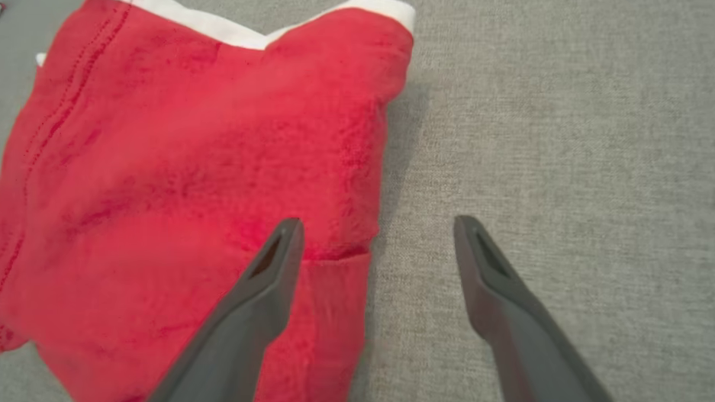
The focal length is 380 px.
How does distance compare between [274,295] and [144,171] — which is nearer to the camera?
[274,295]

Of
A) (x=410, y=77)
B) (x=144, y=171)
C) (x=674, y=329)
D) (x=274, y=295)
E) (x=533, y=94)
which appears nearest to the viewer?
(x=274, y=295)

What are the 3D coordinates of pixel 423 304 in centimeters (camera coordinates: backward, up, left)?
(-13.4, -3.7, -2.3)

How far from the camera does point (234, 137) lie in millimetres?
132

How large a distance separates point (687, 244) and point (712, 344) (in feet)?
0.10

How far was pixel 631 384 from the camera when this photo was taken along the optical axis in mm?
109

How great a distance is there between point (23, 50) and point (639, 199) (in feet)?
1.48

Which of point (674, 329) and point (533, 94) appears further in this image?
point (533, 94)

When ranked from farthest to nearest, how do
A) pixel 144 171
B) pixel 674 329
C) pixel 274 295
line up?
pixel 144 171 → pixel 674 329 → pixel 274 295

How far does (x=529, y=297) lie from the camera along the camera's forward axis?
0.254 feet

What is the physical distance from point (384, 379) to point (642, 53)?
17.0 cm

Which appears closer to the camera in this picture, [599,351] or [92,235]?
[599,351]

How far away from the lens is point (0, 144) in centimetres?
25.2

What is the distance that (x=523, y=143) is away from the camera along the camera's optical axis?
149 mm

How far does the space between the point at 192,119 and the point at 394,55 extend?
0.08 metres

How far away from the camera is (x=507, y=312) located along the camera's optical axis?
7.5 centimetres

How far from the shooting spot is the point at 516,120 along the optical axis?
0.15 m

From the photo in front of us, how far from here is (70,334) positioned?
5.16 inches

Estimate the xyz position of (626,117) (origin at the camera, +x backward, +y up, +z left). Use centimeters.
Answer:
(-14.4, 3.3, -10.5)

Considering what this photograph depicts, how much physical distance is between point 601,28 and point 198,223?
191 millimetres

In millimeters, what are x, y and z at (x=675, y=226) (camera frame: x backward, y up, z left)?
(-123, -9, -108)

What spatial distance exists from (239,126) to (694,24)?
197 millimetres

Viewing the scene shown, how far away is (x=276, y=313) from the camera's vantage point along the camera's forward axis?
0.08 m
